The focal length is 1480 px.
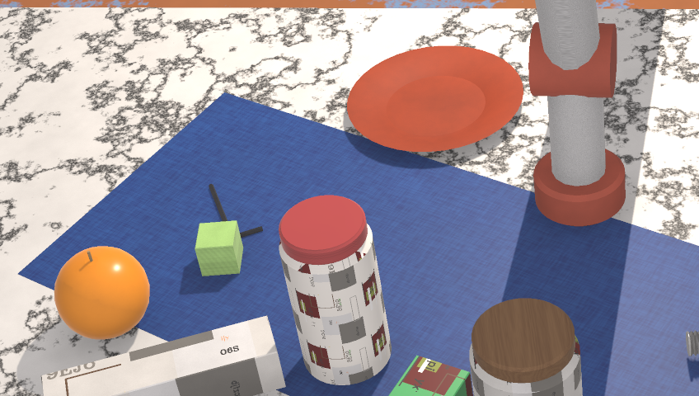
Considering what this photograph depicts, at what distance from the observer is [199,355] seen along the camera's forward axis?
115.6 cm

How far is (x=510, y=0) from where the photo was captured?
2.859 m

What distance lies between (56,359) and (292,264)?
0.261m

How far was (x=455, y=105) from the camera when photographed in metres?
1.422

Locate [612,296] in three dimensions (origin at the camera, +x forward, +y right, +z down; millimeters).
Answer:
(1202, 214, 80)

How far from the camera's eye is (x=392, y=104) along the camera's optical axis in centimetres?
143.7

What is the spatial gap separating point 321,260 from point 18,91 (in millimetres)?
597

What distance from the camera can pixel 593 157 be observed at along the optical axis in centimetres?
124.3

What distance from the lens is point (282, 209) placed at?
1.343 m

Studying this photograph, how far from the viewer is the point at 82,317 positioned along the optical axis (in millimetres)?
1202

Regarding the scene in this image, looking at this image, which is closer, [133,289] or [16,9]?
[133,289]

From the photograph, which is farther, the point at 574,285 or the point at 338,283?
the point at 574,285

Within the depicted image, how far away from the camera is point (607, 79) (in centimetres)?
117.2

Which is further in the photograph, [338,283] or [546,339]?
[338,283]

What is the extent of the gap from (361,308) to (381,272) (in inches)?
5.86

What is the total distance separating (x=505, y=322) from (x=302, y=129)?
0.458m

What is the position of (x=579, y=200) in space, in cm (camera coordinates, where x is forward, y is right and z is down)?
(124.9, 19.4, 0.2)

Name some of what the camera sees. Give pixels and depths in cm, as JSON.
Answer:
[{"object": "hex key", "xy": [224, 217], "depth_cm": 134.0}, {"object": "block", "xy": [219, 248], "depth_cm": 126.6}]
